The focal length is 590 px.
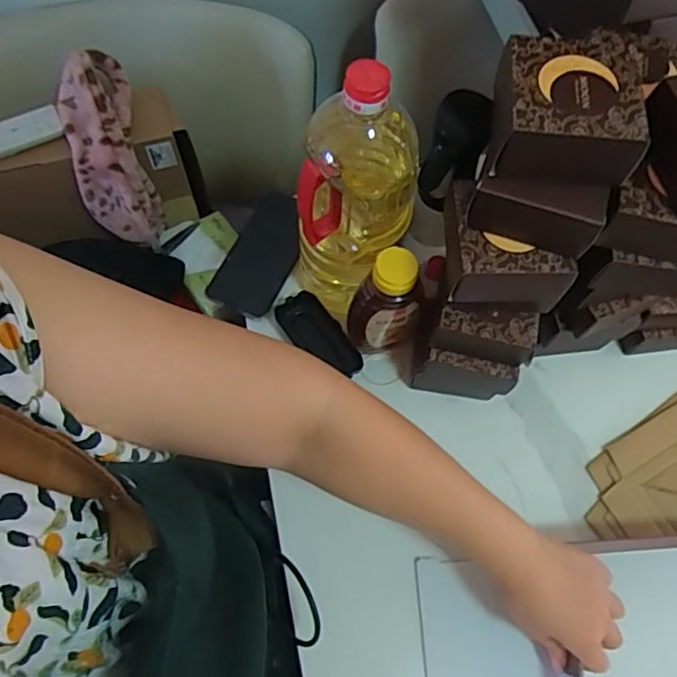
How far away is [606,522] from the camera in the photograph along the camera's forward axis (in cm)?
58.4

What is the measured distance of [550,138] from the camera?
0.377 metres

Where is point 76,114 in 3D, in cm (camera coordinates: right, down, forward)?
(-29.6, -25.3, 66.5)

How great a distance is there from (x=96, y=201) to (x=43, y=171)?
0.217ft

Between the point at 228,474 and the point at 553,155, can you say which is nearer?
the point at 553,155

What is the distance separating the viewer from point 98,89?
0.648 m

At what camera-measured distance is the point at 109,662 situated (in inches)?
11.58

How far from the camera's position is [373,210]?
52.8 cm

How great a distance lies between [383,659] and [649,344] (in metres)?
0.430

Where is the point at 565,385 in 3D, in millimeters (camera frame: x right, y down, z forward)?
(260, 54, 673)

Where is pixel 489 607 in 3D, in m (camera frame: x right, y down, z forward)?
(0.141, 0.251, 0.549)

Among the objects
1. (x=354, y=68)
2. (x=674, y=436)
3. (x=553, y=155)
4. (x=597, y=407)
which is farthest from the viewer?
(x=597, y=407)

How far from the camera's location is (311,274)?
67.0 centimetres

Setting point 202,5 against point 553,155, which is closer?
point 553,155

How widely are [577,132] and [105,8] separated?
61.3 cm

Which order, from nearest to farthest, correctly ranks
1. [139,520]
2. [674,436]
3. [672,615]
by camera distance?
[139,520]
[672,615]
[674,436]

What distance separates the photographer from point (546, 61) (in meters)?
0.396

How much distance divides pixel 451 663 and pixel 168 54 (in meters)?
0.775

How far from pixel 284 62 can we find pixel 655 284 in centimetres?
52.8

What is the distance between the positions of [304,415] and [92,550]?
0.143 meters

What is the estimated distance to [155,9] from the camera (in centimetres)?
71.7

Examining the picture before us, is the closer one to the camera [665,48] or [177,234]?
[665,48]

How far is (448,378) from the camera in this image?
2.025 feet
